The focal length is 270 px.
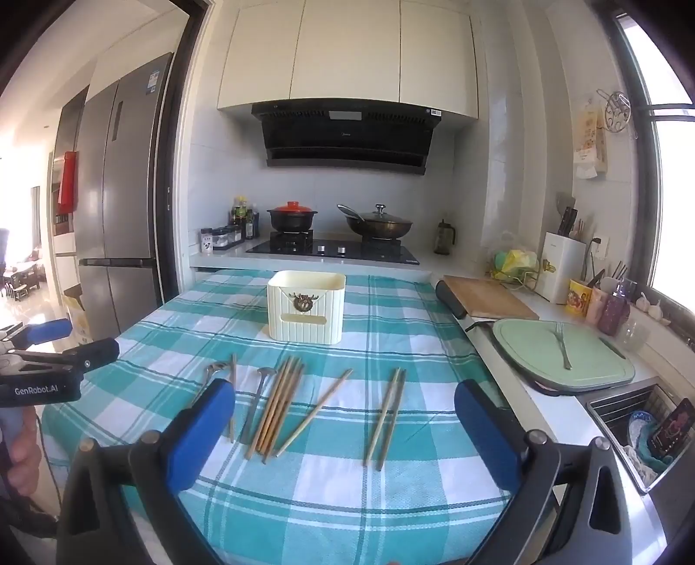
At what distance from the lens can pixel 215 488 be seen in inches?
8.98

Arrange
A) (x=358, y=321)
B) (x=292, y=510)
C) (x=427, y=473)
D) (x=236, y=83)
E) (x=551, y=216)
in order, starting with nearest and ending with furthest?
(x=292, y=510)
(x=427, y=473)
(x=358, y=321)
(x=551, y=216)
(x=236, y=83)

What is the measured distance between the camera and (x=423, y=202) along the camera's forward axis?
1.440m

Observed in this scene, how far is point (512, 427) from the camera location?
2.77 inches

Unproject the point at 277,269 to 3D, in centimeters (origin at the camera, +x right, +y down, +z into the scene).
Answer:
(-26.3, -12.4, 103.6)

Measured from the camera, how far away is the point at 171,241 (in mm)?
942

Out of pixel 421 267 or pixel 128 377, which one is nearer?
pixel 128 377

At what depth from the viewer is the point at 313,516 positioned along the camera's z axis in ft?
0.714

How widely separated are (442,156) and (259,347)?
57.31 inches

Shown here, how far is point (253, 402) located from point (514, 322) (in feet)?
1.918

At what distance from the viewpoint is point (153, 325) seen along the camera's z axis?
1.862ft

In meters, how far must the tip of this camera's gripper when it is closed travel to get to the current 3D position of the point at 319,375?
0.358

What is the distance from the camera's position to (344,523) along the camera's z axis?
21.1 centimetres

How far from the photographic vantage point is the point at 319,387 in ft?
1.446

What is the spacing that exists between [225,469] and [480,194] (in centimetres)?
125.6

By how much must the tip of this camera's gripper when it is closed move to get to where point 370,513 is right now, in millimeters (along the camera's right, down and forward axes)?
(29, 198, 95)

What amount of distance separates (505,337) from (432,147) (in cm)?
129.9

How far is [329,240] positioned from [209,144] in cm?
84.9

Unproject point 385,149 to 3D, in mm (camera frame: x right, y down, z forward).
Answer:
(218, -795, 1229)

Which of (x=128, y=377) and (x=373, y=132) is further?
(x=373, y=132)

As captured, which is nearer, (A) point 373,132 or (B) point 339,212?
(A) point 373,132

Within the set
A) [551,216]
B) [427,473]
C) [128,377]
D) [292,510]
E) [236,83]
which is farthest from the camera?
[236,83]

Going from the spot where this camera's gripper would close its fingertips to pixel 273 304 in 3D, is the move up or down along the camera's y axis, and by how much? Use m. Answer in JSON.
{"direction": "up", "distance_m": 0.030}

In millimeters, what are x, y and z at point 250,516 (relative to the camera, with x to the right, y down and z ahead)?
(-100, 233, 205)

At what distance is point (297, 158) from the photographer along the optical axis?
1312 millimetres

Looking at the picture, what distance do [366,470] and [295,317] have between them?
345mm

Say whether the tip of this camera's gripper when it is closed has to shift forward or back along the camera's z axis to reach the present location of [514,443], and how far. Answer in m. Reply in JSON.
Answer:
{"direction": "back", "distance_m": 0.067}
